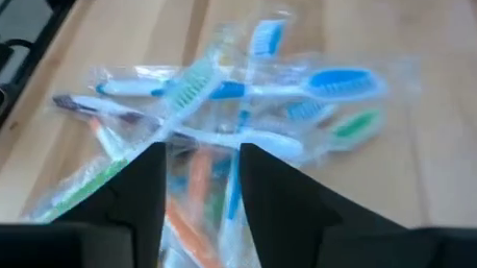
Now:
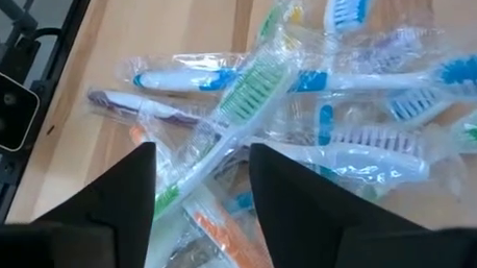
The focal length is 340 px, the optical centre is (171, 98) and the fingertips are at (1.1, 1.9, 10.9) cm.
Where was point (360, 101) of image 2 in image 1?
[268, 108]
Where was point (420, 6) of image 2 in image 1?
[315, 49]
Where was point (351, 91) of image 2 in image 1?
[261, 99]
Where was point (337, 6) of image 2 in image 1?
[257, 42]
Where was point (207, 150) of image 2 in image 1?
[148, 136]
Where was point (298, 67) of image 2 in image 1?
[226, 78]
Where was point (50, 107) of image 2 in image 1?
[14, 107]
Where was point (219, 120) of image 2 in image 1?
[160, 115]
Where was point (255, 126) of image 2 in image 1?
[188, 119]
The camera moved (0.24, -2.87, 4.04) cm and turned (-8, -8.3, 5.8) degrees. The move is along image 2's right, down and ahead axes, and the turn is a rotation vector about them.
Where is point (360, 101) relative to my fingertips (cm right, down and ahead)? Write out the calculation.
In image 1: (268, 108)
Lens distortion: small
With the camera's turn undone = (268, 108) rotated by (8, 8.3, -5.8) degrees = (323, 46)
Parallax in y = 46 - 101 = -55 px
Pixels from centre = 46 - 98 = -52 px
Depth = (focal length * move down - pixels from centre * move ahead) / parallax = (340 * (-2.87) - (-52) * 4.04) / (-55) = (-975.8 - (-210.08)) / (-55) = -765.72 / (-55) = 13.9 cm
Right of the camera = (x - centre x) * depth / focal length = (360 - 171) * 13.9 / 340 = 7.7 cm
Down from the camera = (y - centre y) * depth / focal length = (101 - 98) * 13.9 / 340 = 0.1 cm
From the fingertips = (right, down, depth) - fingertips = (7.7, 0.1, 13.9) - (1.1, 1.9, 10.9) = (6.6, -1.8, 3.0) cm
Between the fingers? no
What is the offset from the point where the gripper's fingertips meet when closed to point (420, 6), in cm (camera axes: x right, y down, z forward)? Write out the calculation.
In image 1: (315, 49)
Lens distortion: small
With the camera's turn undone = (315, 49) rotated by (8, 8.3, -5.8) degrees = (375, -26)
Parallax in x = 375 - 420 = -45 px
Pixels from centre = 375 - 171 = 204 px
Depth = (focal length * move right - pixels from centre * move ahead) / parallax = (340 * 0.24 - 204 * 4.04) / (-45) = (81.6 - 824.16) / (-45) = -742.56 / (-45) = 16.5 cm
Right of the camera = (x - centre x) * depth / focal length = (420 - 171) * 16.5 / 340 = 12.1 cm
Down from the camera = (y - centre y) * depth / focal length = (6 - 98) * 16.5 / 340 = -4.5 cm
From the fingertips = (right, down, depth) - fingertips = (12.1, -4.5, 16.5) - (1.1, 1.9, 10.9) = (11.0, -6.4, 5.6) cm
Between the fingers? no
